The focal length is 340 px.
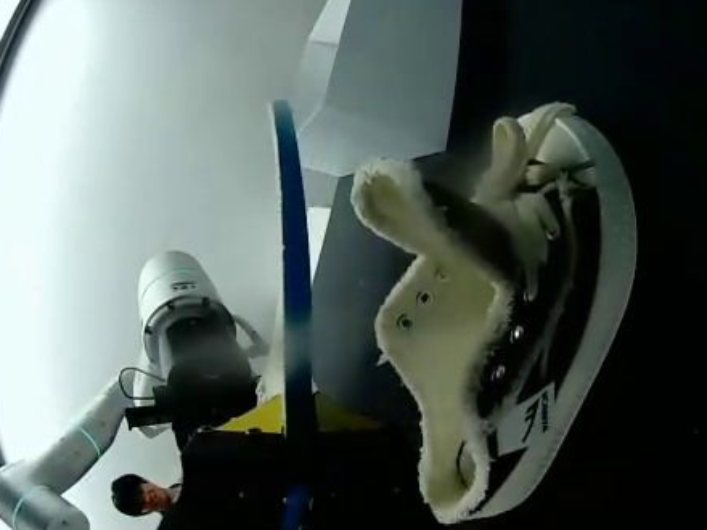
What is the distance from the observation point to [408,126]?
0.327m

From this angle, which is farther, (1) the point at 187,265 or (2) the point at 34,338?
(2) the point at 34,338

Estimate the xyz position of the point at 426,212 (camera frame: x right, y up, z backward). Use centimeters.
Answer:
(2.4, 1.7, -10.7)

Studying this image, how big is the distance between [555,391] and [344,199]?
54.3 centimetres

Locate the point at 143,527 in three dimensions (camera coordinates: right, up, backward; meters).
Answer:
(-1.299, -1.745, -1.388)

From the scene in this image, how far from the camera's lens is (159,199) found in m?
1.326

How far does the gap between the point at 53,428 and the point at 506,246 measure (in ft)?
7.514

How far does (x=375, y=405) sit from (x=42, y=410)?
205.9cm

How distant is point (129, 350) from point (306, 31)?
5.940ft

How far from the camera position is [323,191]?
1.551 metres

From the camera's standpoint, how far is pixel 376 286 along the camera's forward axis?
441mm

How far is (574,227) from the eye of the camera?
0.445 ft

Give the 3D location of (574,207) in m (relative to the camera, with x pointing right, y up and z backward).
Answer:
(0.108, 0.028, -0.136)

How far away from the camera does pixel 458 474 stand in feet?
0.639

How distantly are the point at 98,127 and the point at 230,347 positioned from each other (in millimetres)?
1584

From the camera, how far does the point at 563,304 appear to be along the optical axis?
134 mm

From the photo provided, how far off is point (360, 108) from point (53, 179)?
5.505ft

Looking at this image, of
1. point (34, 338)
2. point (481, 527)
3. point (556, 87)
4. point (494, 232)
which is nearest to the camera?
point (494, 232)

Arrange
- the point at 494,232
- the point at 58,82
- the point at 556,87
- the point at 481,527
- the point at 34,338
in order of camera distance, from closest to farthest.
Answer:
1. the point at 494,232
2. the point at 481,527
3. the point at 556,87
4. the point at 58,82
5. the point at 34,338

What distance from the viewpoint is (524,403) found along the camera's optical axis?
131 millimetres

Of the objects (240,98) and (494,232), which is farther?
(240,98)

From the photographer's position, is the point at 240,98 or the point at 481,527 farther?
the point at 240,98

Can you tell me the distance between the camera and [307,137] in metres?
0.417
